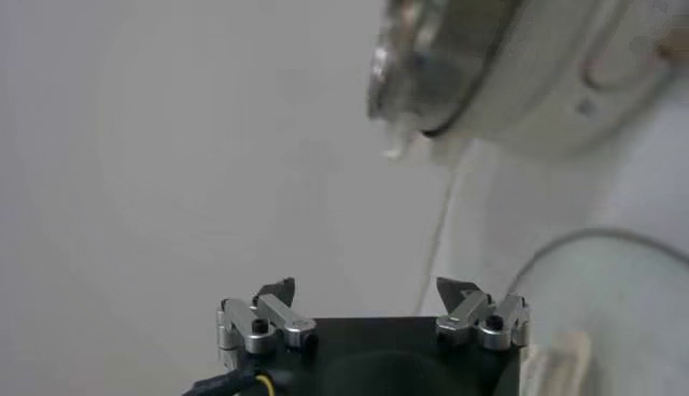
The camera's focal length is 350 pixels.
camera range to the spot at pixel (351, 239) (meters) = 0.707
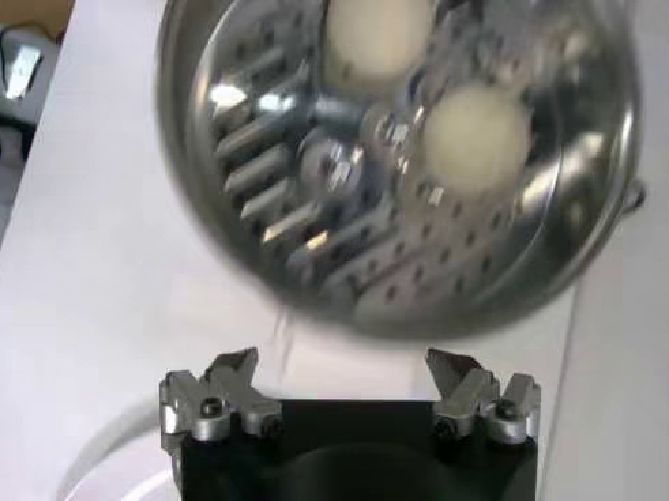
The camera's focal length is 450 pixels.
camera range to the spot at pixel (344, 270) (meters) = 0.323
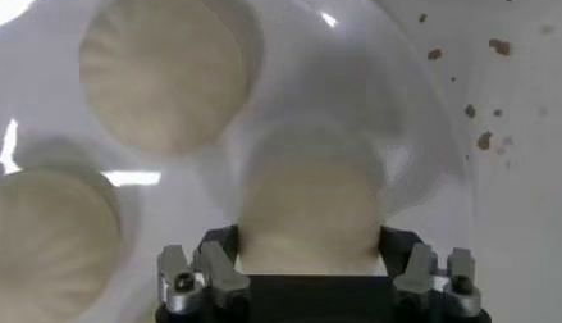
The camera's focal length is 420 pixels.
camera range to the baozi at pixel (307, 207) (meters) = 0.228
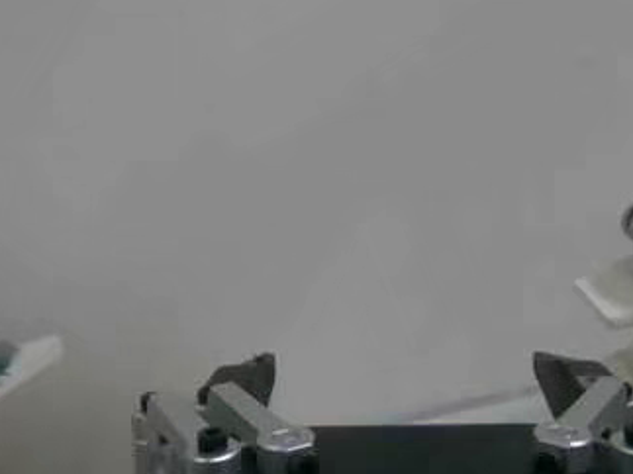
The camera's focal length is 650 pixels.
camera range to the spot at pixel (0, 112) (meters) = 0.752
